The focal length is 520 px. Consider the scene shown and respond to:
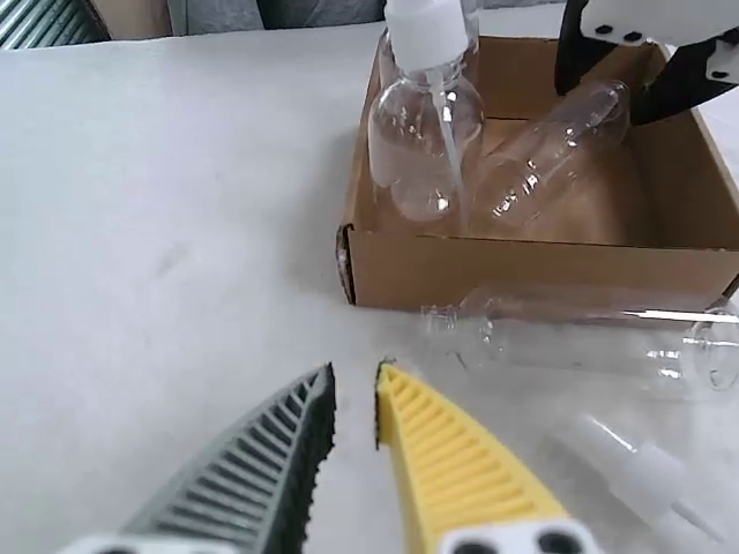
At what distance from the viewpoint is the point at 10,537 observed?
0.688 feet

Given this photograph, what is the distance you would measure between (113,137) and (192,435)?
252 mm

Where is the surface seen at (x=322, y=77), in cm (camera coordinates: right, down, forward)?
(-3.8, -15.9, 41.1)

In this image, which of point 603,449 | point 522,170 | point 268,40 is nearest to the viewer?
point 603,449

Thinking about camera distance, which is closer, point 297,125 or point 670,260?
point 670,260

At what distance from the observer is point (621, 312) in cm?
23.7

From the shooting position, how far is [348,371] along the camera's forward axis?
24.9cm

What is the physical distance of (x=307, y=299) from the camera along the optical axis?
27.9 centimetres

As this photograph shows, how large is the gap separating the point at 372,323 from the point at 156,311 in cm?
11.7

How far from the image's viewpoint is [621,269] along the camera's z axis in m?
0.23

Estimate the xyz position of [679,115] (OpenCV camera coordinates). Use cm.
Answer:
(16.1, -8.6, 27.4)

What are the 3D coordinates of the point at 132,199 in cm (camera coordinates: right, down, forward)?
(-15.5, -5.2, 34.0)

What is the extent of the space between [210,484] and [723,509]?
204 millimetres

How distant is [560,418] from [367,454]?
0.09 metres

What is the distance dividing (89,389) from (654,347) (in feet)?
0.88

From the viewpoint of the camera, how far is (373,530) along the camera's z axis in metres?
0.20

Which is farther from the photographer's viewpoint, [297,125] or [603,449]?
[297,125]

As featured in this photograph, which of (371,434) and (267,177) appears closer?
(371,434)

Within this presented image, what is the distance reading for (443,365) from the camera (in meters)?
0.25

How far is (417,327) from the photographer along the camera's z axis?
0.26m

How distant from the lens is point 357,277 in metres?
0.25

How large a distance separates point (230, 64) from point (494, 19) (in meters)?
0.23

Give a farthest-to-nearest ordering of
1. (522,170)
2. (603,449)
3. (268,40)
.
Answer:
(268,40), (522,170), (603,449)
